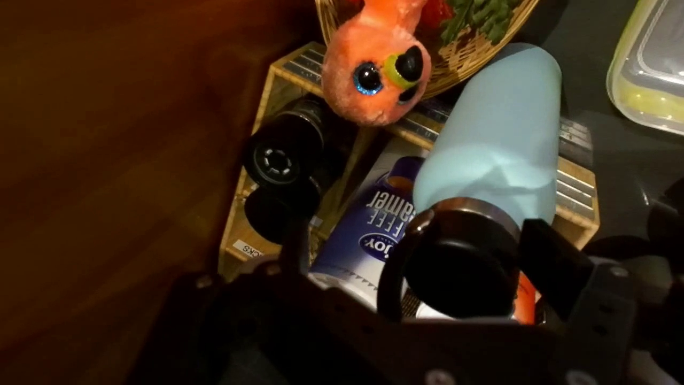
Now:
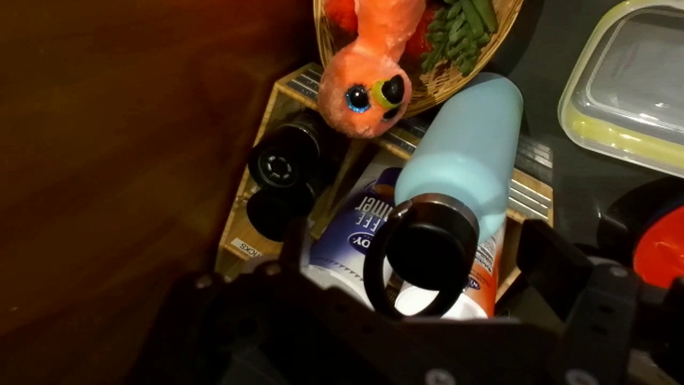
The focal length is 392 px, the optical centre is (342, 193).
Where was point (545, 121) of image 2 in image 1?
[586, 95]
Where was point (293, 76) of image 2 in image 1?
[291, 57]
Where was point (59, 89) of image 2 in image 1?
out of view
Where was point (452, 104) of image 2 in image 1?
[477, 83]
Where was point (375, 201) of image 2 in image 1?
[389, 196]
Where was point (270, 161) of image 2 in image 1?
[267, 155]
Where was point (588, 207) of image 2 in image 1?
[637, 193]
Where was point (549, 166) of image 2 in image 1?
[589, 147]
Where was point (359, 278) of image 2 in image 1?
[372, 287]
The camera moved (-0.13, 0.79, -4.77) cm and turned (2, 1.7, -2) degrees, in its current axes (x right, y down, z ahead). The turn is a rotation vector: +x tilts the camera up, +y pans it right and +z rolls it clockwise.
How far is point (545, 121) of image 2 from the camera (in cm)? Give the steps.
Match in image 1: (586, 95)
Lens distortion: small
With the camera's turn undone = (586, 95) rotated by (-2, -1.7, 2) degrees = (571, 119)
Shift in x = 571 - 545 = 26 px
Pixels from centre = 571 - 342 = 229 px
Depth = (focal length * move right - pixels from centre * move ahead) / shift = (392 * (-0.13) - 229 * (-4.77)) / 26 = (-50.96 - (-1092.33)) / 26 = 1041.37 / 26 = 40.1 cm
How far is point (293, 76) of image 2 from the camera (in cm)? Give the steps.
Match in image 1: (291, 57)
Lens distortion: small
With the camera's turn undone = (291, 57) rotated by (-2, -1.7, 2) degrees = (284, 70)
Shift in x = 284 - 293 = -9 px, too small to triangulate
Estimated depth ~ 41.7 cm
